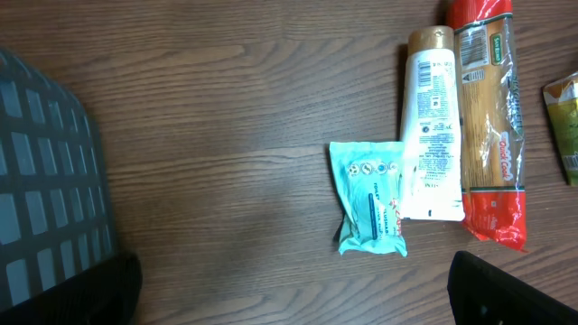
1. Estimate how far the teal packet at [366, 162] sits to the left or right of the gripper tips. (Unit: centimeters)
Should be 8.5 cm to the right.
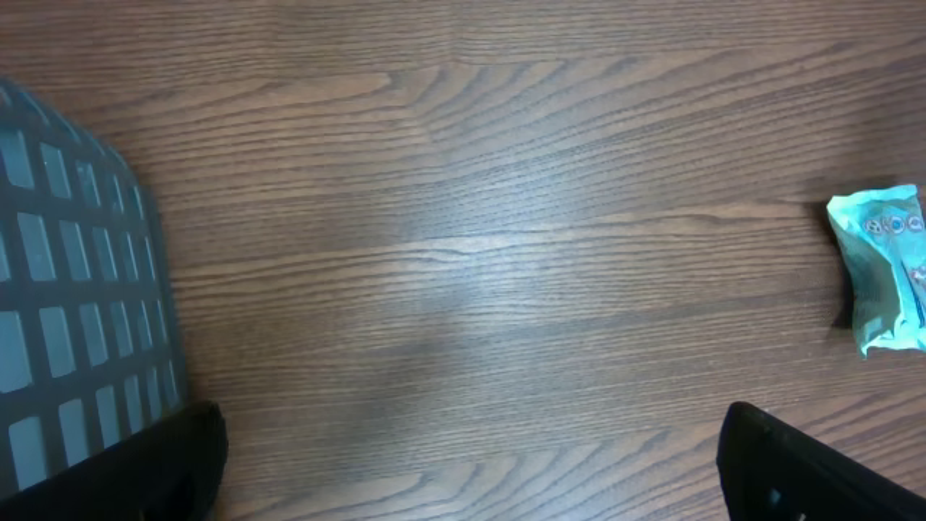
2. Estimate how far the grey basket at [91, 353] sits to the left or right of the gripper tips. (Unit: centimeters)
Should be 16.2 cm to the left.
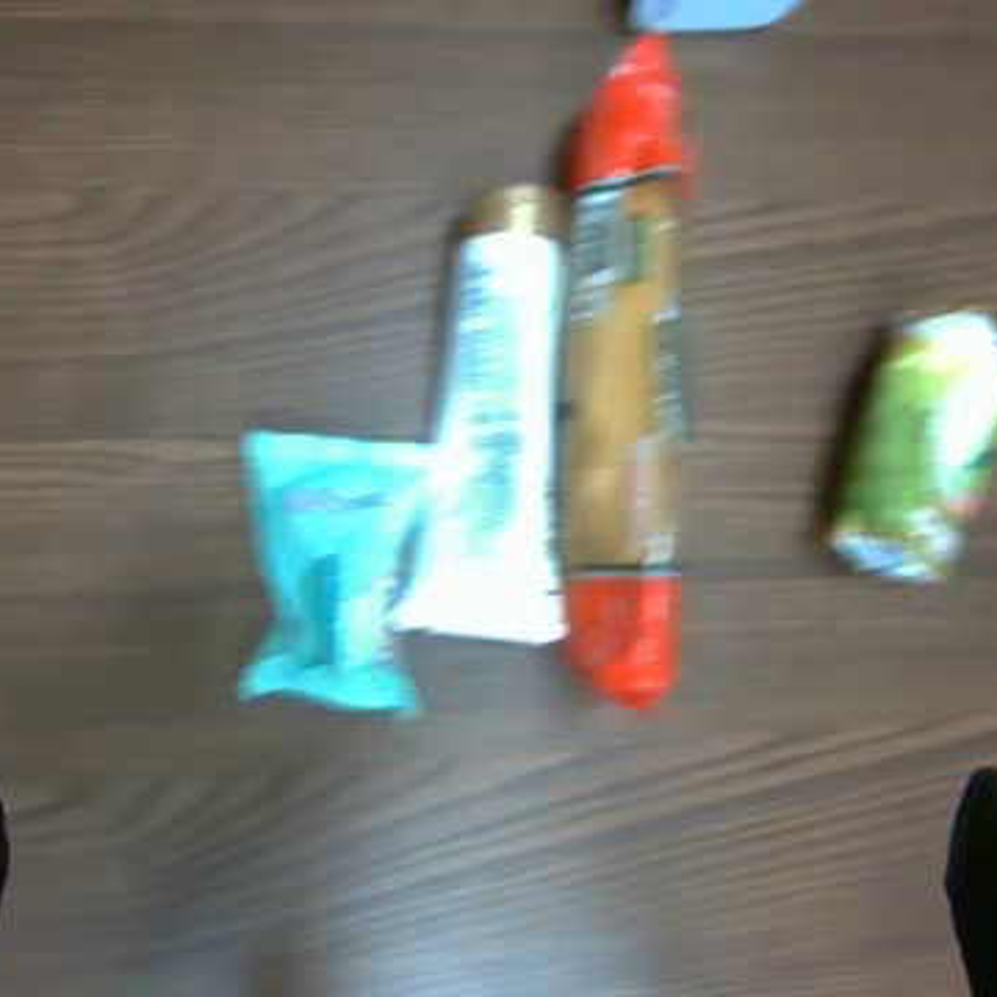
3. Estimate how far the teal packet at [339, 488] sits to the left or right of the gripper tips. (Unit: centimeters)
Should be 5.8 cm to the left.
